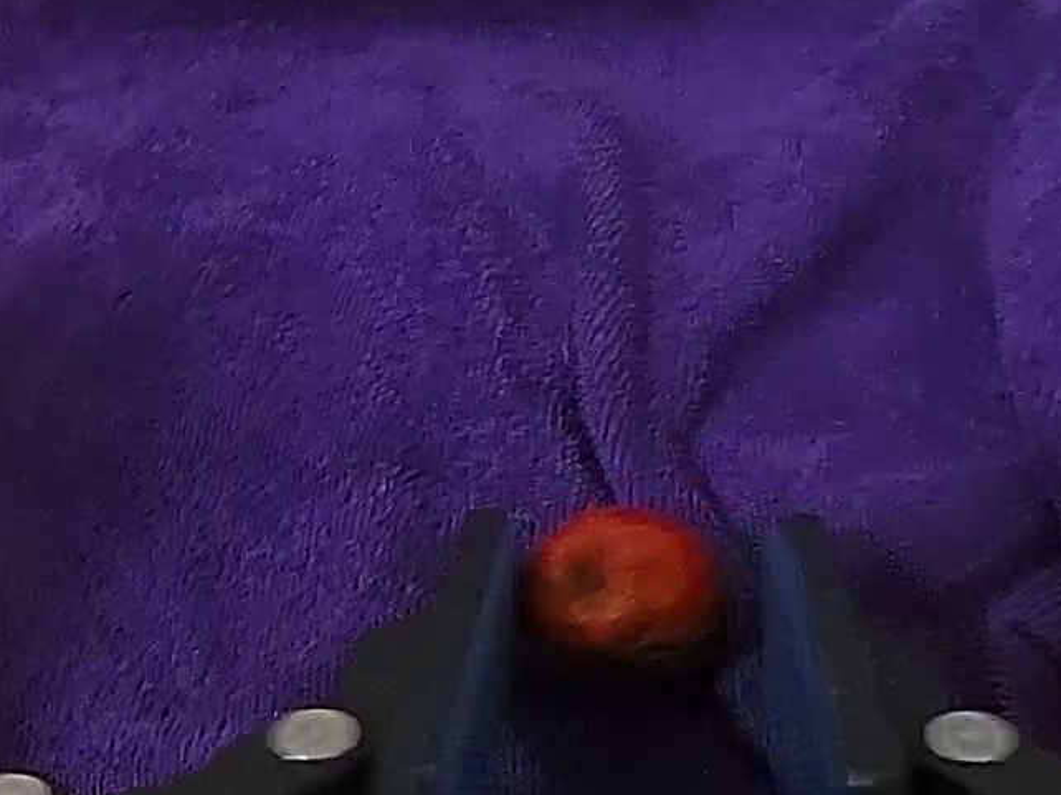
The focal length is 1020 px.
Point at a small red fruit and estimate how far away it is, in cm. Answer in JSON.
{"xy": [625, 580], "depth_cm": 11.2}
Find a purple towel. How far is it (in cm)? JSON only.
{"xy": [147, 268], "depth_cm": 16.9}
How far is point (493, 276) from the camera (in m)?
0.167
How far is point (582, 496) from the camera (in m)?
0.138
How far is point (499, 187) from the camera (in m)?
0.182
